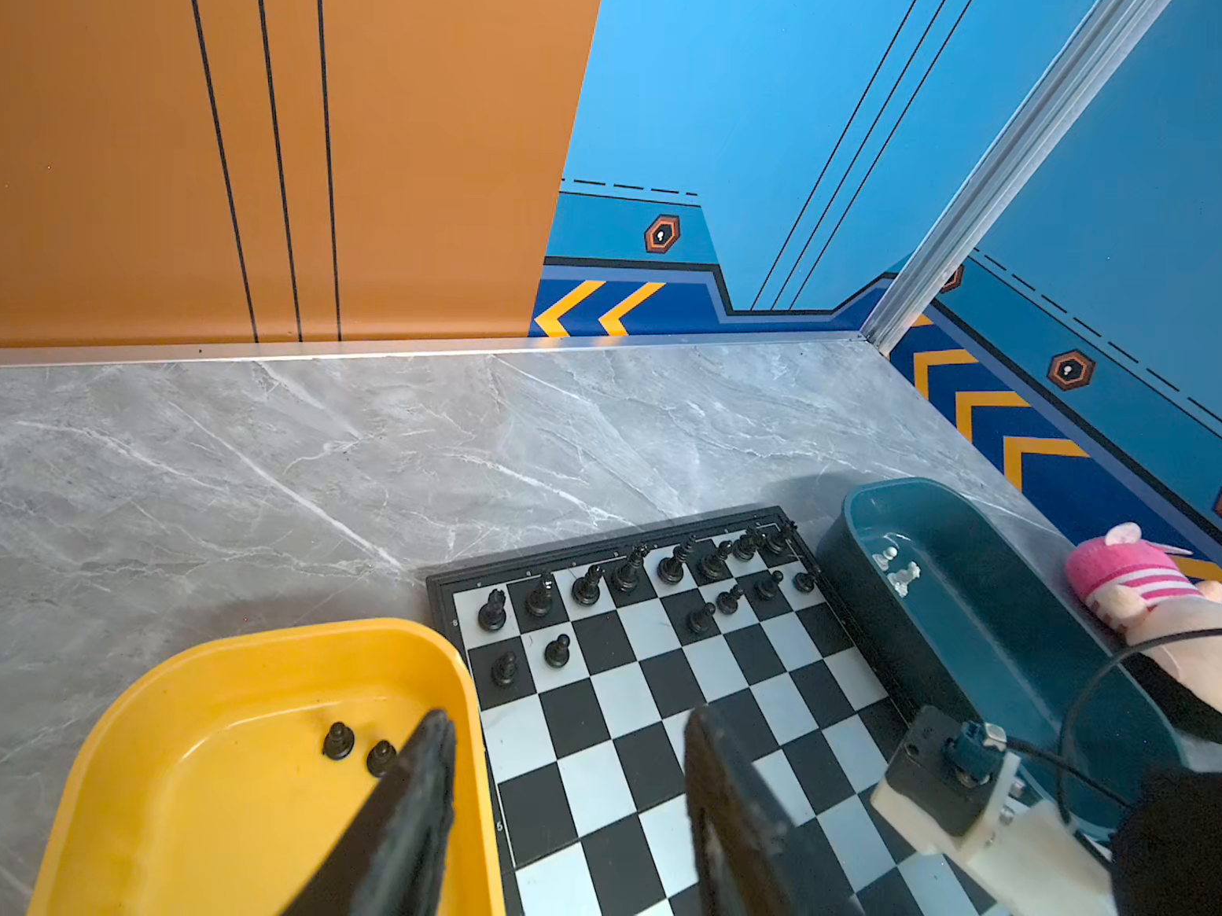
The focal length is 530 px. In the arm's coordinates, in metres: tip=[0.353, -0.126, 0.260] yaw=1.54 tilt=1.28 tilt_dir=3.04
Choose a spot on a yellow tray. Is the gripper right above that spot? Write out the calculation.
Yellow tray: at (208, 806)
Where the gripper would land: below the picture
Error right in the picture ~ -0.118 m
Error up in the picture ~ 0.040 m
Picture right, in the arm's axes = (cos(yaw), sin(yaw)) = (cos(1.54), sin(1.54)) = (0.031, 1.000)
Picture up, in the arm's axes = (-sin(yaw), cos(yaw)) = (-1.000, 0.031)
Move = error right * picture right + error up * picture up = -0.118 * (0.031, 1.000) + 0.040 * (-1.000, 0.031) = (-0.044, -0.117) m
Target = tip + move = (0.353, -0.126) + (-0.044, -0.117) = (0.309, -0.243) m
Distance to move = sqrt((-0.044)**2 + (-0.117)**2) = 0.125 m
Lined up (within 0.02 m)? 0.125 >= 0.02, so no
